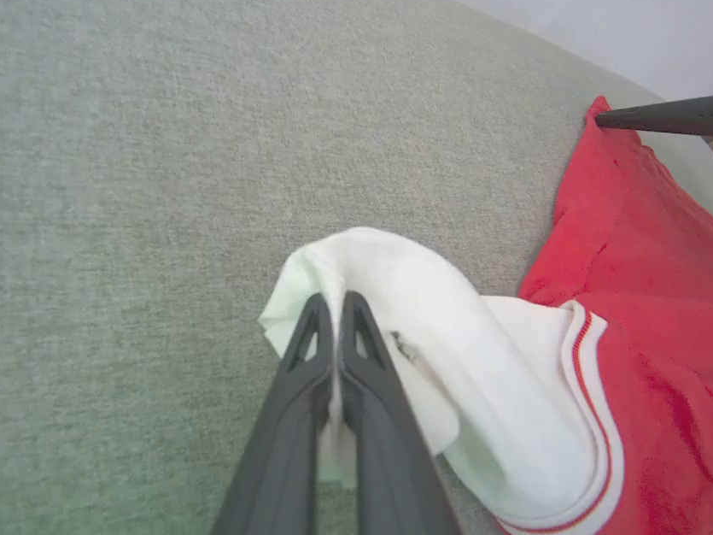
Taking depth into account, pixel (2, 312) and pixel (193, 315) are 4.3 cm apart.
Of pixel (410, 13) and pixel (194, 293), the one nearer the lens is pixel (194, 293).
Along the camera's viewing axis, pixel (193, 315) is 11.6 cm out.
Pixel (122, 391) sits 10.2 cm from the camera.
